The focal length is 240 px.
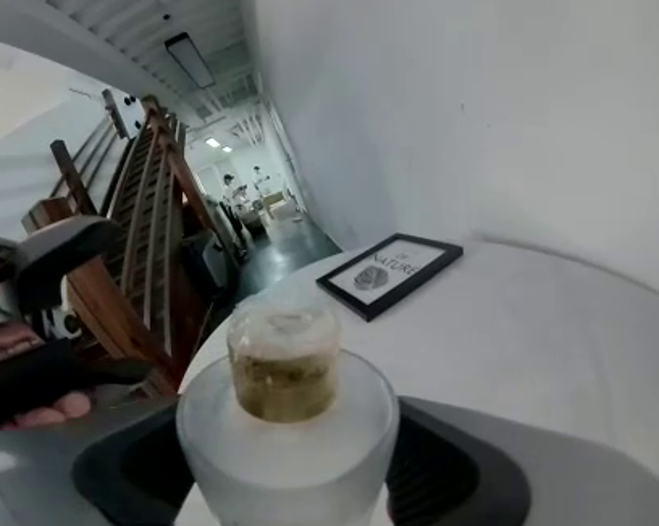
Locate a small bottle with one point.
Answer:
[283,421]

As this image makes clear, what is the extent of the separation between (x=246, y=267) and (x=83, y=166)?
9.573 ft

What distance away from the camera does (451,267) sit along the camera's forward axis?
0.365 meters

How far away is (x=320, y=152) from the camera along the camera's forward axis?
1594mm

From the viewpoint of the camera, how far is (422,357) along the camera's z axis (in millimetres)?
244

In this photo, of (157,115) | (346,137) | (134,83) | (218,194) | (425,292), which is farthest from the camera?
(218,194)

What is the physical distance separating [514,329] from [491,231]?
29.9cm

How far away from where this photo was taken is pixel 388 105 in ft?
2.024

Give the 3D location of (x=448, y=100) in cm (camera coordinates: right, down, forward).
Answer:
(23.8, -31.3, 41.7)

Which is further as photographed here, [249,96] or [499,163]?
[249,96]

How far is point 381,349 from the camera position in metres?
0.272

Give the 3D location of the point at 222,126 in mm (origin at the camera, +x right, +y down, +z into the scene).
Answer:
(-1930, -2592, 3972)

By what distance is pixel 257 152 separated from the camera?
14.552 feet

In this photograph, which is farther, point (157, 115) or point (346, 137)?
point (157, 115)

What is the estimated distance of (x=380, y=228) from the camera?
3.685 feet

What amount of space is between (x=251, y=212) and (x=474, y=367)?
471.3cm

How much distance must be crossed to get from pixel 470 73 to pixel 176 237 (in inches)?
93.29

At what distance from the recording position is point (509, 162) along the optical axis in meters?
0.355
